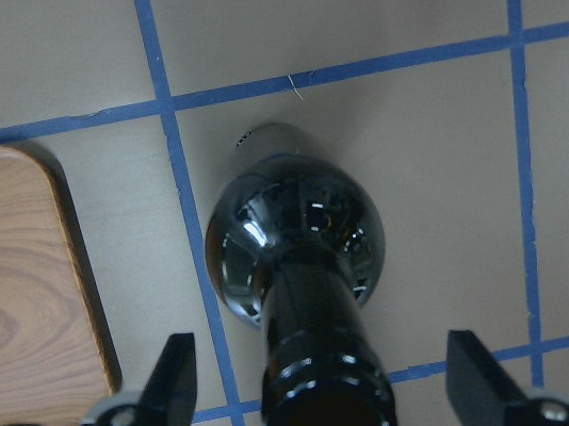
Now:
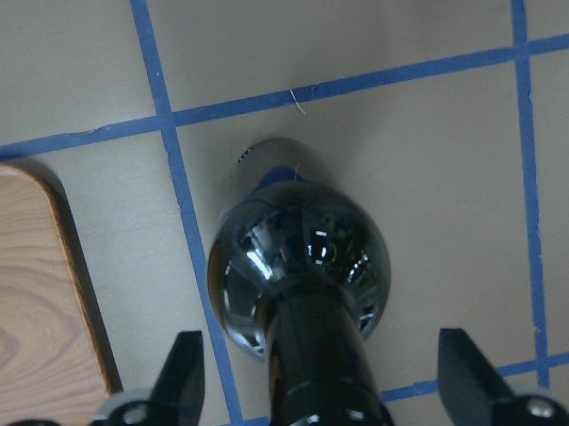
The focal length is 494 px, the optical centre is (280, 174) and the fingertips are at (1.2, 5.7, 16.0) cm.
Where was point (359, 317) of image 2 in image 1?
[353, 288]
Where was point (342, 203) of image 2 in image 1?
[339, 178]
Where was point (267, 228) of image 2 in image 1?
[264, 200]
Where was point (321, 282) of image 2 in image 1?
[317, 247]
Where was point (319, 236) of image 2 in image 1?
[315, 208]
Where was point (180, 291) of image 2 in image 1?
[178, 273]
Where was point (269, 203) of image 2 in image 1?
[265, 177]
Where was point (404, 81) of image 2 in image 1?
[400, 68]
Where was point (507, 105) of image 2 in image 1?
[502, 93]
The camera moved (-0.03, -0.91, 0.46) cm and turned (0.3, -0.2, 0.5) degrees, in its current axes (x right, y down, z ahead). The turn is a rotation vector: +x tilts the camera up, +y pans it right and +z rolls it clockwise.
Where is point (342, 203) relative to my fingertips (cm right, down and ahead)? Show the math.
Match in image 1: (339, 178)
Lens distortion: small
Corrected for the turn = (339, 178) rotated by (-0.3, 0.2, -0.5) degrees = (341, 180)
Disparity in y = 180 - 203 = -23 px
Pixels from centre = 180 - 174 = 6 px
Depth = (focal length · move down - pixels from centre · move ahead) / disparity = (494 · (-0.91) - 6 · 0.46) / (-23) = (-449.54 - 2.76) / (-23) = -452.3 / (-23) = 19.7 cm
Right of the camera = (x - centre x) · depth / focal length = (342 - 280) · 19.7 / 494 = 2.5 cm
Down from the camera = (y - centre y) · depth / focal length = (203 - 174) · 19.7 / 494 = 1.2 cm
From the fingertips = (right, down, depth) - fingertips = (2.5, 1.2, 19.7) - (1.2, 5.7, 16.0) = (1.3, -4.5, 3.7) cm
Would the fingertips close on that exact spot? no
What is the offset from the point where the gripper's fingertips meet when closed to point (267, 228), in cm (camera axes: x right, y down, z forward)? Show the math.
Match in image 1: (264, 200)
Lens distortion: small
Corrected for the turn = (264, 200) rotated by (-0.3, 0.2, -0.5) degrees = (266, 203)
Disparity in y = 203 - 228 = -25 px
Pixels from centre = 203 - 174 = 29 px
Depth = (focal length · move down - pixels from centre · move ahead) / disparity = (494 · (-0.91) - 29 · 0.46) / (-25) = (-449.54 - 13.34) / (-25) = -462.88 / (-25) = 18.5 cm
Right of the camera = (x - centre x) · depth / focal length = (267 - 280) · 18.5 / 494 = -0.5 cm
Down from the camera = (y - centre y) · depth / focal length = (228 - 174) · 18.5 / 494 = 2.0 cm
From the fingertips = (right, down, depth) - fingertips = (-0.5, 2.0, 18.5) - (1.2, 5.7, 16.0) = (-1.7, -3.7, 2.5) cm
Would the fingertips close on that exact spot? no
